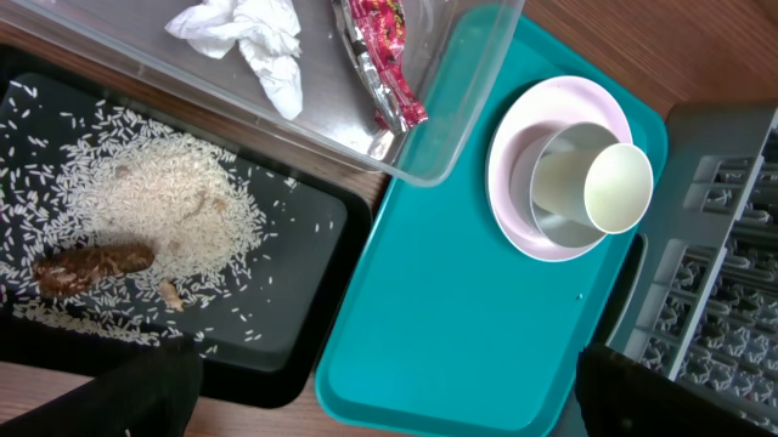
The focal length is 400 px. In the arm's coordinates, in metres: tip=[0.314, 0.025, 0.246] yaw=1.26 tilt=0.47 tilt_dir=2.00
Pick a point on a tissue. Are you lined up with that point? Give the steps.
Tissue: at (258, 23)
Where the gripper would land: (282, 218)
Gap right in the image ~ -0.017 m
Gap up in the image ~ 0.132 m
Image right, in the arm's axes = (cos(yaw), sin(yaw)) = (cos(1.26), sin(1.26)) = (0.306, 0.952)
Image up, in the arm's axes = (-sin(yaw), cos(yaw)) = (-0.952, 0.306)
Move = gap right * image right + gap up * image up = -0.017 * (0.306, 0.952) + 0.132 * (-0.952, 0.306) = (-0.131, 0.024) m
New position = tip + move = (0.314, 0.025) + (-0.131, 0.024) = (0.183, 0.049) m
Distance to move = sqrt((-0.131)**2 + 0.024**2) = 0.133 m
Lined up (within 0.02 m)? 0.133 >= 0.02, so no
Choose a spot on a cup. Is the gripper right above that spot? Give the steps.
Cup: at (592, 177)
Where the gripper would land: (282, 218)
Gap right in the image ~ 0.234 m
Gap up in the image ~ 0.036 m
Image right, in the arm's axes = (cos(yaw), sin(yaw)) = (cos(1.26), sin(1.26)) = (0.306, 0.952)
Image up, in the arm's axes = (-sin(yaw), cos(yaw)) = (-0.952, 0.306)
Move = gap right * image right + gap up * image up = 0.234 * (0.306, 0.952) + 0.036 * (-0.952, 0.306) = (0.037, 0.234) m
New position = tip + move = (0.314, 0.025) + (0.037, 0.234) = (0.351, 0.259) m
Distance to move = sqrt(0.037**2 + 0.234**2) = 0.237 m
Lined up (within 0.02 m)? 0.237 >= 0.02, so no
